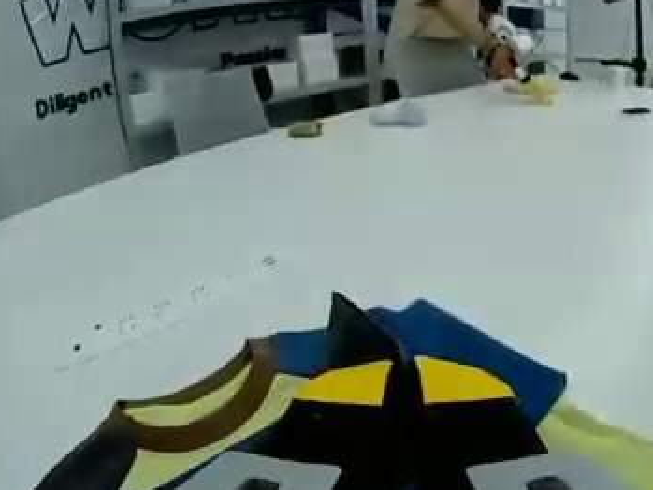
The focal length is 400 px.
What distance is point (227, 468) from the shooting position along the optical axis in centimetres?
6.5

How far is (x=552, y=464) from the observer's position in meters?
0.054

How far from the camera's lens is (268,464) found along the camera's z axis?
0.066m

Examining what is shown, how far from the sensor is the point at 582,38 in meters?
2.665

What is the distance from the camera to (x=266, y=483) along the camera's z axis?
62 mm
